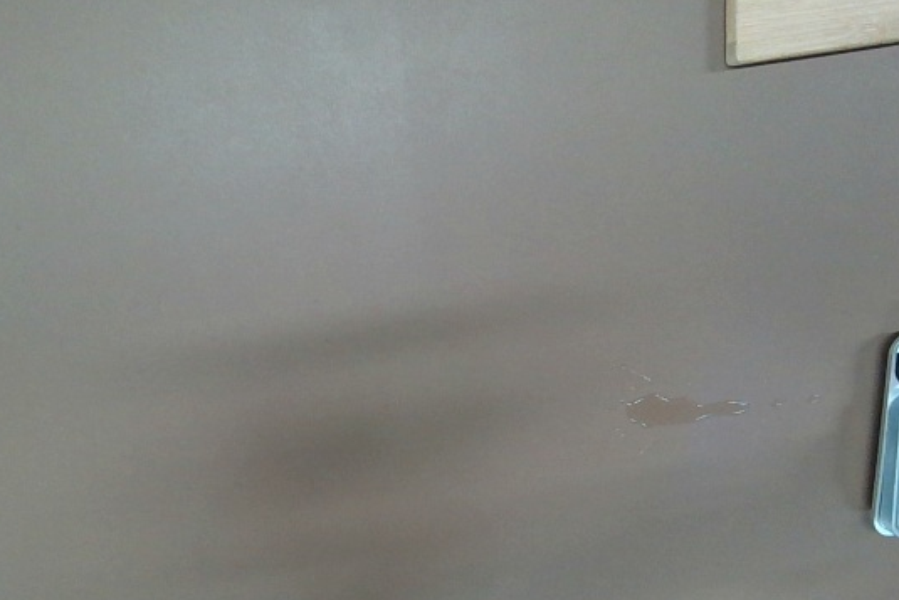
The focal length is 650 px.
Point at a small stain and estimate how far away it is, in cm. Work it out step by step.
Position in the image: (678, 412)
Edges: (625, 410), (745, 410)
Size in pixels = 745 - 625 = 120 px
True size: about 11.3 cm
Depth = focal length * true size / size in pixels = 650 * 11.3 / 120 = 61.2 cm
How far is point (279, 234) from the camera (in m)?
0.52
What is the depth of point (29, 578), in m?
0.60
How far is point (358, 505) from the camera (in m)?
0.60
